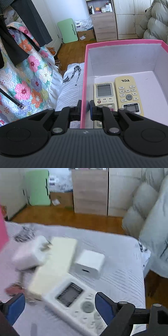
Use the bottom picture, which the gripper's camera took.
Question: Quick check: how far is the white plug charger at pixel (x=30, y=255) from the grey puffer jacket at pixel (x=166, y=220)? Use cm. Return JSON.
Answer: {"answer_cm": 57.8}

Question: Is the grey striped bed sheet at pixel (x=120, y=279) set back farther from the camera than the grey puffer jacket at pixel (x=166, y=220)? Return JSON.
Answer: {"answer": false}

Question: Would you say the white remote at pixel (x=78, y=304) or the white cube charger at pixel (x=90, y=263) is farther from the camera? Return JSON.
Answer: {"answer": "white cube charger"}

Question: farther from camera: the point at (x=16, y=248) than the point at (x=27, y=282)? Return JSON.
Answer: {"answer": true}

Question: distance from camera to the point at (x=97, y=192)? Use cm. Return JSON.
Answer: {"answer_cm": 192.9}

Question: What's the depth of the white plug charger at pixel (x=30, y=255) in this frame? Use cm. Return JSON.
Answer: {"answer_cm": 24.1}

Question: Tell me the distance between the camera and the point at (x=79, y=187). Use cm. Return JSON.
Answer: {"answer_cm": 193.9}

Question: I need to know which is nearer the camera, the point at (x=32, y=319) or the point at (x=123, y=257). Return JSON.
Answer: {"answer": "point at (x=32, y=319)"}

